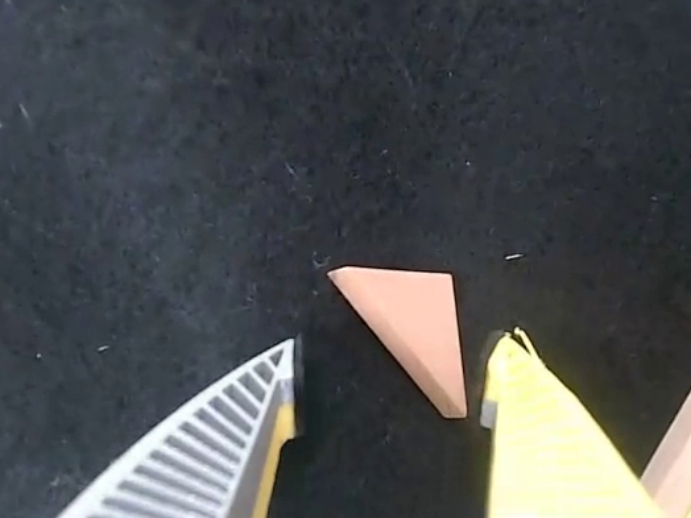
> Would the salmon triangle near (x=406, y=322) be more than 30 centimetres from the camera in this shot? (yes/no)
No.
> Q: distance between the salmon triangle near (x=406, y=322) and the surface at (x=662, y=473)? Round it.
8 centimetres.
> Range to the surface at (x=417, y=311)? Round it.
16 centimetres.
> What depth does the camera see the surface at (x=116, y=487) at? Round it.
9 centimetres.
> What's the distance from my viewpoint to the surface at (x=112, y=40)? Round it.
17 centimetres.
